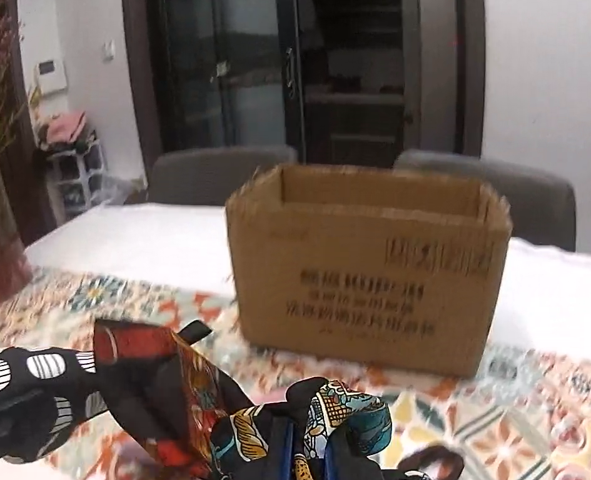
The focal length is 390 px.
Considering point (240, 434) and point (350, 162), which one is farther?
point (350, 162)

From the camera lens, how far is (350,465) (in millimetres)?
80

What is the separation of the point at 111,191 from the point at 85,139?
36.8 centimetres

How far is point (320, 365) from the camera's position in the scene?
0.350m

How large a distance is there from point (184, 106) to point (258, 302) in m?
1.711

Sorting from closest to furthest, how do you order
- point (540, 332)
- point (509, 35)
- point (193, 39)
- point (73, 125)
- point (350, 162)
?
1. point (540, 332)
2. point (509, 35)
3. point (193, 39)
4. point (73, 125)
5. point (350, 162)

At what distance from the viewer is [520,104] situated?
1.142 metres

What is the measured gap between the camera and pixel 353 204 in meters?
0.432

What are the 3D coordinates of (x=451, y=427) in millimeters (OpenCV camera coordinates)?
(129, 148, 268)

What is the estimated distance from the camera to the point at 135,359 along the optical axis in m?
0.152

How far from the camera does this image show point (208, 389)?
166 millimetres

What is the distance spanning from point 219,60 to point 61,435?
70.05 inches

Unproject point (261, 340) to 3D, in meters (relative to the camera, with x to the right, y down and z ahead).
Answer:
(-0.033, 0.098, 0.368)

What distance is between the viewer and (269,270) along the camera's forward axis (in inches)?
13.00

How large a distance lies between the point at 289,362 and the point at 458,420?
0.168 metres

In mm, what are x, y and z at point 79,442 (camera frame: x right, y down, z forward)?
(-199, 171, 272)

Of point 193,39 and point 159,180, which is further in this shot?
point 193,39

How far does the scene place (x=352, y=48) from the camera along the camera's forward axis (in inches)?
127.22

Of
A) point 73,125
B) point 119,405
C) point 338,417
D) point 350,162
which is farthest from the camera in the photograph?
point 350,162

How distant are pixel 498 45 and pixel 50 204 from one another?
88.88 inches

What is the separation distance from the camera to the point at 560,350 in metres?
0.337

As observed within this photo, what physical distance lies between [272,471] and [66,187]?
220.4 cm

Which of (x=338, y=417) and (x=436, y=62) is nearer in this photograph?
(x=338, y=417)
